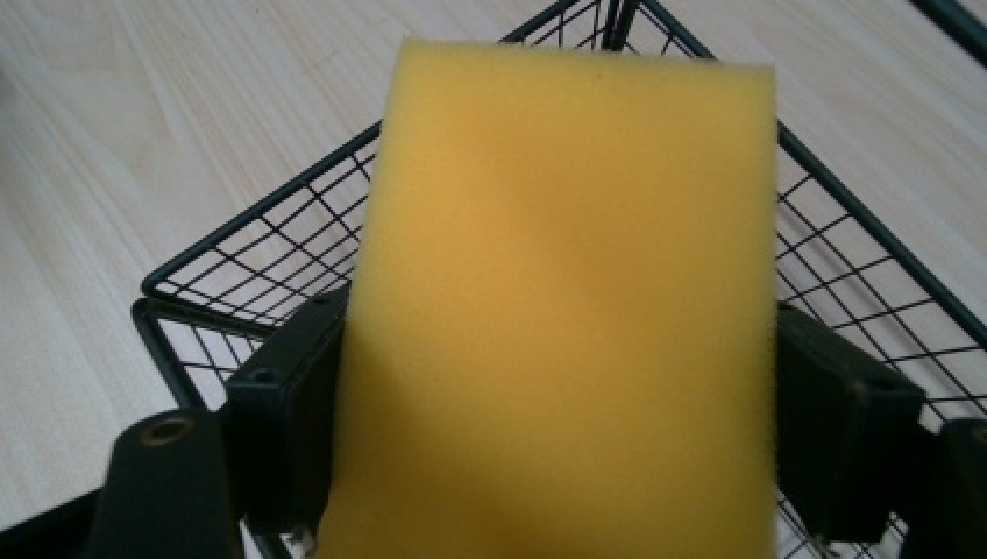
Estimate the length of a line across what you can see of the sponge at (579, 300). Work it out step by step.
Actual size ≈ 6.8 cm
Edges: (349, 299), (773, 301)
Apparent size = √((773 − 349)² + (301 − 299)²) = 424 px
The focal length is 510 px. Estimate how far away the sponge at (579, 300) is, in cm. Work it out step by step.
Distance = focal length × actual size / apparent size = 510 × 6.8 / 424 = 8.2 cm
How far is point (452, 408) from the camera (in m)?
0.079
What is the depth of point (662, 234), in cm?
8.1
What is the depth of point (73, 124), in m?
0.215
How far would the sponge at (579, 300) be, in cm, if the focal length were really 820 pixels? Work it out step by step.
Distance = focal length × actual size / apparent size = 820 × 6.8 / 424 = 13.2 cm
